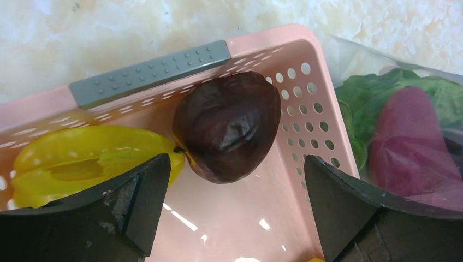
Question: How long is the grey handle at 150,71 in reality? Tell me briefly.
Answer: Looks like 0.08 metres.

Question: Can you measure the pink basket at 322,109 to the magenta sweet potato at 415,142? Tell me briefly.
Answer: Looks like 0.06 metres.

Question: What depth would a depth sensor at the camera report for the magenta sweet potato at 415,142? Tell me briefly.
Answer: 0.15 metres or so.

